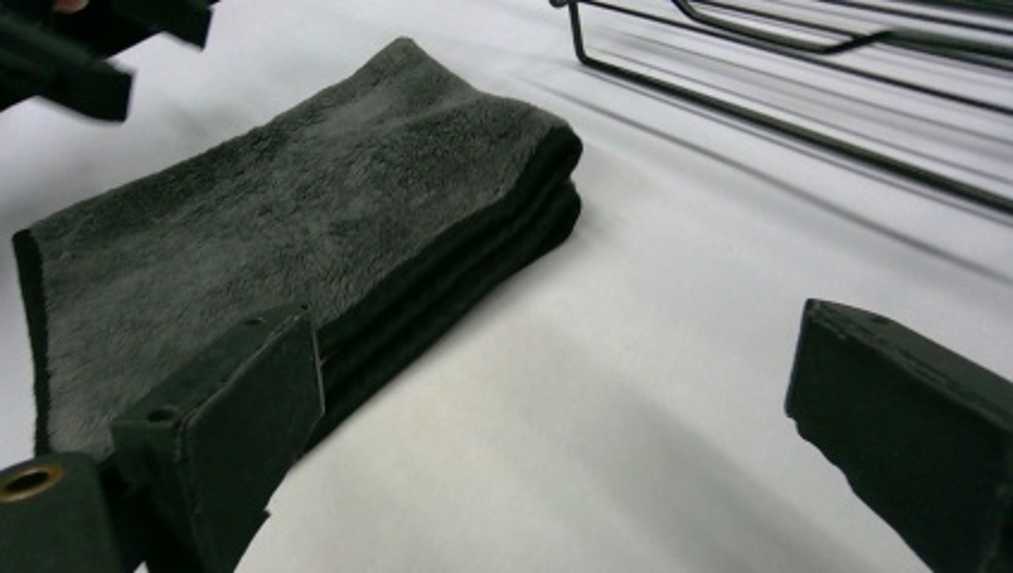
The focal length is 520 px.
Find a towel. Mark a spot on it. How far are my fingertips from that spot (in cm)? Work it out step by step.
Where the fingertips would meet: pixel (546, 316), depth ≈ 11.2 cm
Towel: pixel (366, 208), depth ≈ 19.6 cm
Ahead = object depth - fingertip depth = 19.6 - 11.2 = 8.4 cm
Right of the fingertips ≈ -6.1 cm
Down from the fingertips ≈ -3.6 cm
Total distance = √(ahead² + right² + down²) = √(8.4² + (-6.1)² + (-3.6)²) = 11.0 cm
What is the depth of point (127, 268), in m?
0.206
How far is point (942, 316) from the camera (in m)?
0.146
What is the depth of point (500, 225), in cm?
18.0
